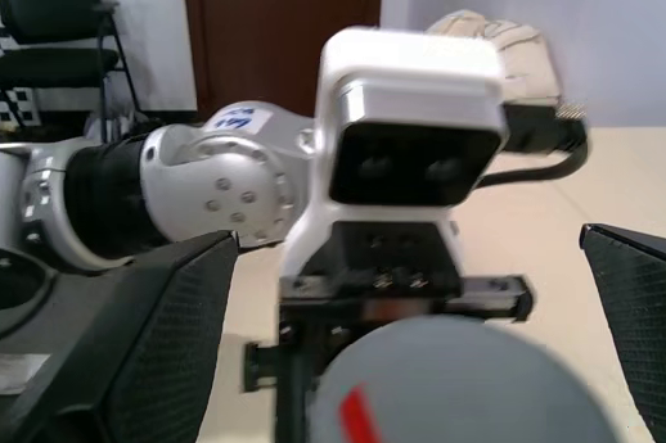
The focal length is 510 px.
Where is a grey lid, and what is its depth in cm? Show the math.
Position in the image: (486, 424)
Edges: (310, 412), (601, 412)
Size in the image = 601 − 310 = 291 px
Actual size ≈ 4.7 cm
Distance = focal length × actual size ÷ size in the image = 510 × 4.7 ÷ 291 = 8.2 cm
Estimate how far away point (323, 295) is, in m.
0.137
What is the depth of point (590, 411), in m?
0.082
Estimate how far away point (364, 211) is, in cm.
15.3
